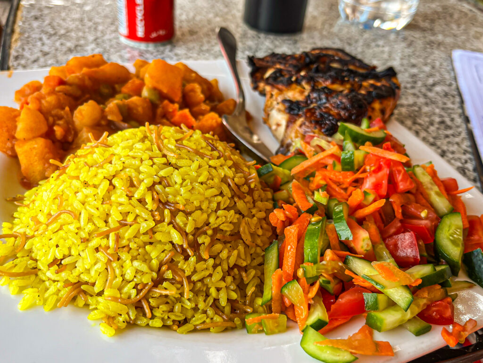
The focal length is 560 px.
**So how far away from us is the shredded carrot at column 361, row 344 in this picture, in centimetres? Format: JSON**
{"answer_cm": 28.5}

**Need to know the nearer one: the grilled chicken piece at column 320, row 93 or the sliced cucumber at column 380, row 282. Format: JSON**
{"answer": "sliced cucumber"}

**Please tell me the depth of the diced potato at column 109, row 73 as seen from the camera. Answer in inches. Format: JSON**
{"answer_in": 16.7}

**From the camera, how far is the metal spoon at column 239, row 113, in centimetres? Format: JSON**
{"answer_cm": 44.9}

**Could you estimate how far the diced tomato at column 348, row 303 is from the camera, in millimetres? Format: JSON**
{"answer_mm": 306}

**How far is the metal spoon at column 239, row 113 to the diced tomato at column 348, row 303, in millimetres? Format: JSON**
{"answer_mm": 198}

